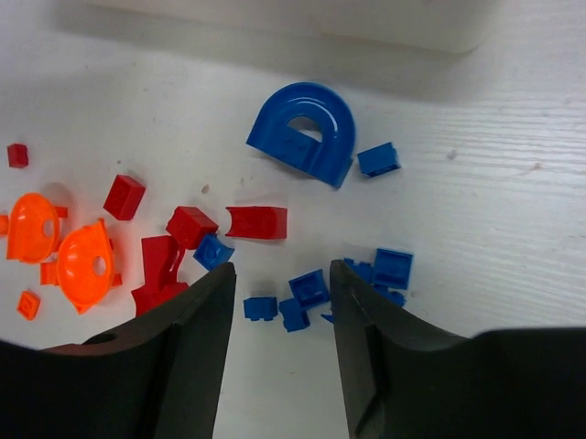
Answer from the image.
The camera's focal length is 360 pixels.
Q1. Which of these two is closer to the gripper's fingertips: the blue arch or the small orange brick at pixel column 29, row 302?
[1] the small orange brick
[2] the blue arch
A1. [2] the blue arch

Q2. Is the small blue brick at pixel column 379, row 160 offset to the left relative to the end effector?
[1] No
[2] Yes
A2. [1] No

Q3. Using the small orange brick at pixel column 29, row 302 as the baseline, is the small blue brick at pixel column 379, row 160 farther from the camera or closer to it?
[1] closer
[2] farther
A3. [1] closer

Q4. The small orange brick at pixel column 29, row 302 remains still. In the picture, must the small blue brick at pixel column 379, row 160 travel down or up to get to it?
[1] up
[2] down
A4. [2] down

